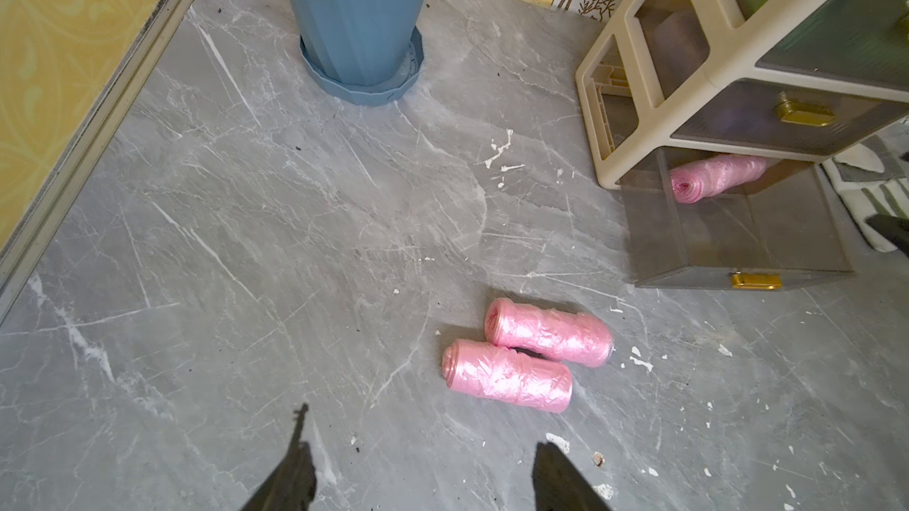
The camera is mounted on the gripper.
After mirroring the image left-to-right, on which side of the gripper, left or right, would the pink roll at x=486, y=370 sit?
left
Gripper shoves the pink roll sideways, camera view: which way does it go, right or left?
right
